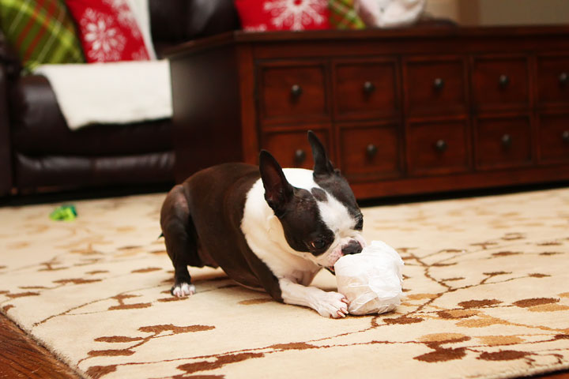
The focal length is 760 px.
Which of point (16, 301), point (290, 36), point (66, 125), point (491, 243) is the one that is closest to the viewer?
point (16, 301)

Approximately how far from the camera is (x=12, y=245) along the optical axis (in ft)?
8.28

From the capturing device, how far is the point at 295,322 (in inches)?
51.3

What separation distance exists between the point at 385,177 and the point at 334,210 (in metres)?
1.75

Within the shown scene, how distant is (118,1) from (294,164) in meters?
1.96

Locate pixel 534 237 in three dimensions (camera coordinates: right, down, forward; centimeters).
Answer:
(67, 13, 204)

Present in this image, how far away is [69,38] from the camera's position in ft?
13.7

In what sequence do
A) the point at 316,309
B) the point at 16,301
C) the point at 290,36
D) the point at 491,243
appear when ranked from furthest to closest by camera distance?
the point at 290,36 > the point at 491,243 > the point at 16,301 > the point at 316,309

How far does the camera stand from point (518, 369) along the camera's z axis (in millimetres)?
963

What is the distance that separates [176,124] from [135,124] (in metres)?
0.51

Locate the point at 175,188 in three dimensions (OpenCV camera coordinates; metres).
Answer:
(-0.25, 0.00, 1.77)

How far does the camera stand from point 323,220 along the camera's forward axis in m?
1.34

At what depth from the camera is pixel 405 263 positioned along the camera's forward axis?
180cm

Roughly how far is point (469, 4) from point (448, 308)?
4.59m

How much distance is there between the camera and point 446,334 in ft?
3.79

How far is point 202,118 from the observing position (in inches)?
125

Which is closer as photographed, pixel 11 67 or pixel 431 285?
pixel 431 285

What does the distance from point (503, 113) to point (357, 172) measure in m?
0.71

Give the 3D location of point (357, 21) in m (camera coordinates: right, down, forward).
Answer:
(0.44, -1.01, 4.60)

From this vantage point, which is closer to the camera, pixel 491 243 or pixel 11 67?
pixel 491 243

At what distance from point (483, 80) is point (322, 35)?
0.75 meters

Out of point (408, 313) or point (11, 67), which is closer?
point (408, 313)

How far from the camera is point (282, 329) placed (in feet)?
4.13
